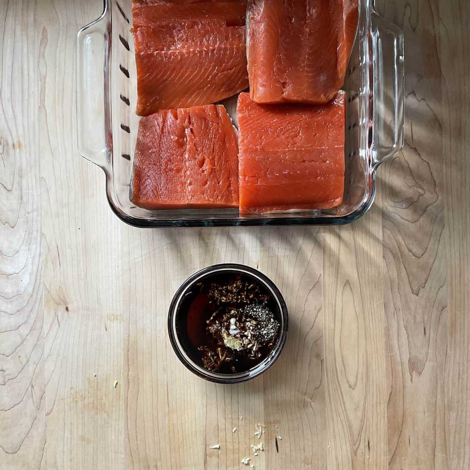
Compute the depth of the surface at (56,320) in camera coordinates. (in metres) Leave out the unit. 0.611
Depth to the small glass bowl, please. (in metres) Leave out the unit. 0.578
Is distance camera to the salmon fillet near (290,155) smaller than 0.27 m? Write 1 for yes and 0 for no. 0
